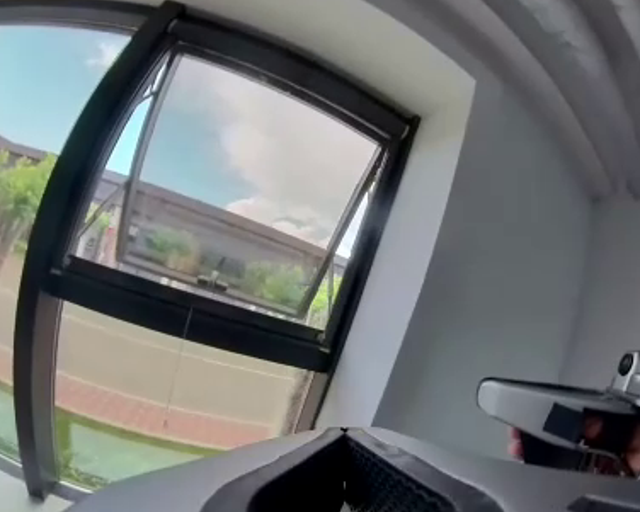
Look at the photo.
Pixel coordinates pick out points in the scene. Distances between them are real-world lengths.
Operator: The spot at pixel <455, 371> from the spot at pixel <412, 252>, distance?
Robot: 33.0 cm.
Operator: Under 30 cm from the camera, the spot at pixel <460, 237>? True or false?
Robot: False.
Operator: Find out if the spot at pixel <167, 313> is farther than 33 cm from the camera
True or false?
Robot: True.
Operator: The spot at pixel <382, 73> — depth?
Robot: 74.8 cm.
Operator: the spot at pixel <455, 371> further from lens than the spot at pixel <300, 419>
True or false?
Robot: False.
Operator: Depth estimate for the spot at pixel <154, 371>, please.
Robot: 71.0 cm.
